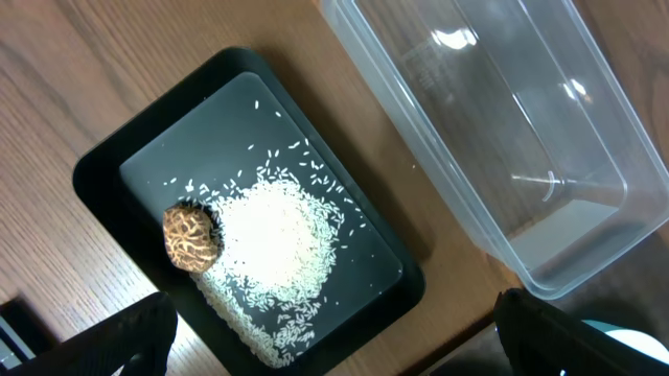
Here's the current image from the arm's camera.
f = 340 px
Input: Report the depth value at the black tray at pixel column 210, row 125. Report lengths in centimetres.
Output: The black tray at pixel column 210, row 125 sits about 31.3cm away.
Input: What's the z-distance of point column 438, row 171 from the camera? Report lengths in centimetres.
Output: Looks like 28.6cm.
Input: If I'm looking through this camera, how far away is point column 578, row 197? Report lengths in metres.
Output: About 0.322m.
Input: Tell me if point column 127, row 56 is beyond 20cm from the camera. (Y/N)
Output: Y.
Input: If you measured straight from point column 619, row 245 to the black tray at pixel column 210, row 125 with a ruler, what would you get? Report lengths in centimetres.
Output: My estimate is 34.9cm.
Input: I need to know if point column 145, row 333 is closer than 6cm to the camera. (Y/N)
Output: N.
